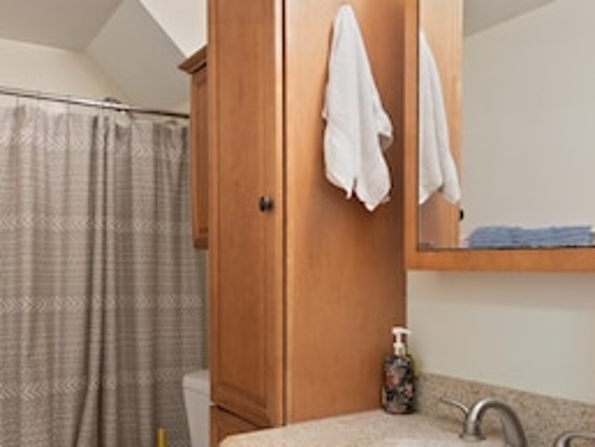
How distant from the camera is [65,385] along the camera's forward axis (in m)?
2.06

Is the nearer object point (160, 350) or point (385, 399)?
point (385, 399)

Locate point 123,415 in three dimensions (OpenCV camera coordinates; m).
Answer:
(-0.70, 0.77, 2.18)

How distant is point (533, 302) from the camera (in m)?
1.25

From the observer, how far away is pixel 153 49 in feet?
8.24

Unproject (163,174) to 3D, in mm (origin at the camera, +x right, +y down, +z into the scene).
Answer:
(-561, -188, 2343)

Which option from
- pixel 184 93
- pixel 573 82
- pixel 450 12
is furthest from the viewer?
pixel 184 93

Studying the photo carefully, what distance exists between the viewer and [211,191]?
1691 millimetres

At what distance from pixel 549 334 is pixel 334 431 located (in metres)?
0.51

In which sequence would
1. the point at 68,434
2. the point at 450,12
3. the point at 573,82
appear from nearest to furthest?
the point at 573,82 → the point at 450,12 → the point at 68,434

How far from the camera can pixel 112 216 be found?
7.20ft

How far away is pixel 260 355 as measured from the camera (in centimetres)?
142

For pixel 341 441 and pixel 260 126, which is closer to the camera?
pixel 341 441

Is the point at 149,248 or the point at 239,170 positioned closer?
the point at 239,170

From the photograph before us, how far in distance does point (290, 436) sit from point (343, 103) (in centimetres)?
79

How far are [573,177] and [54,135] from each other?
177 cm

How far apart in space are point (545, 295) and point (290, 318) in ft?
1.84

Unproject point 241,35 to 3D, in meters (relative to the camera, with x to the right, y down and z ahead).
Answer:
(-0.16, -0.49, 1.57)

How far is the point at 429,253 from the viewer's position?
1.33 m

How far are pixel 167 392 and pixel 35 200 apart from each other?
0.91m

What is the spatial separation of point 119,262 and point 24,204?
0.41 metres

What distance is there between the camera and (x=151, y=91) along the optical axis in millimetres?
2714

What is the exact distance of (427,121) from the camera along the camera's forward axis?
4.51 feet
